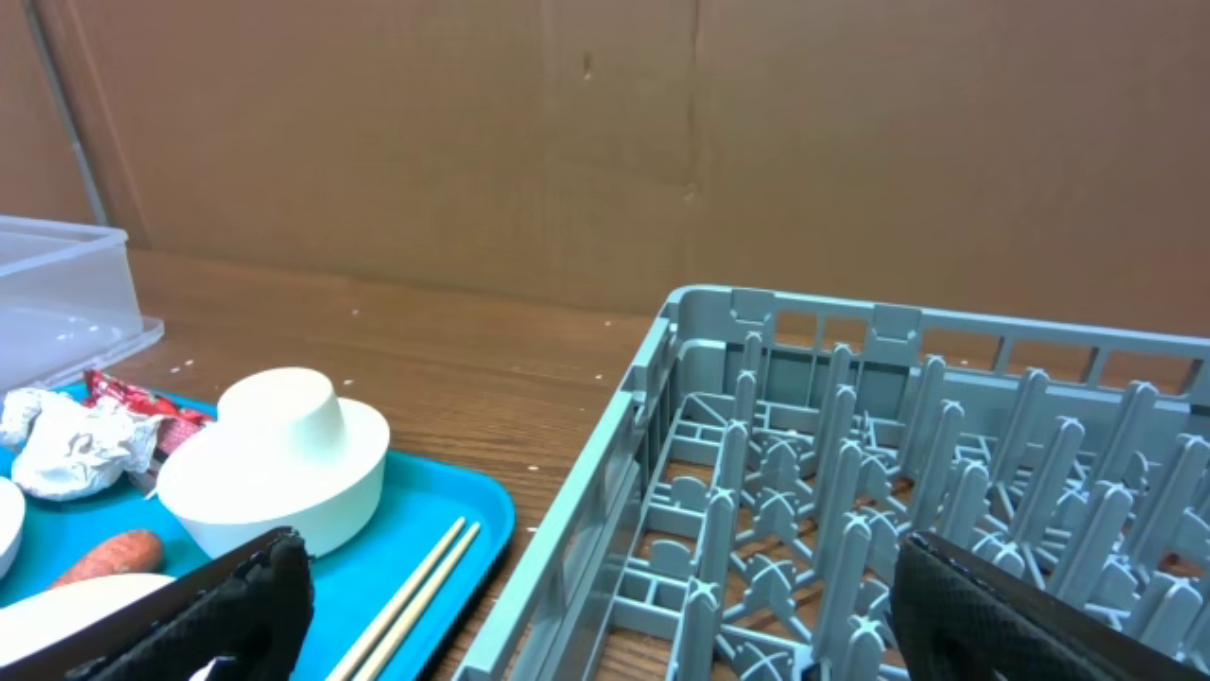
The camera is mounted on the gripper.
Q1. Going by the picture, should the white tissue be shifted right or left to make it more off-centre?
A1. left

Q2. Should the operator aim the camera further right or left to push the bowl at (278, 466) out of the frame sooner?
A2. right

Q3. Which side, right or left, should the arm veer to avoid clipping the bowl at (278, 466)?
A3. right

